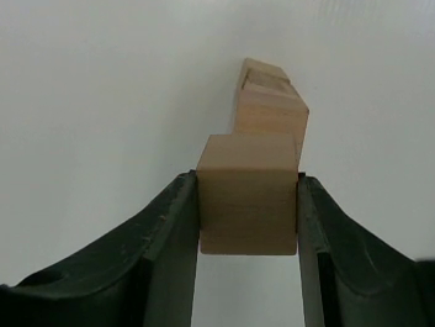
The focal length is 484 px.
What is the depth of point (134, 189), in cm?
38.7
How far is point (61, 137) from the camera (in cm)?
37.2
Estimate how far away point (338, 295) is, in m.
0.07
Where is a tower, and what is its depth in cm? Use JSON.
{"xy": [269, 106], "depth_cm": 20.0}
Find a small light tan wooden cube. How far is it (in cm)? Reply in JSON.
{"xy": [248, 212], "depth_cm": 14.8}
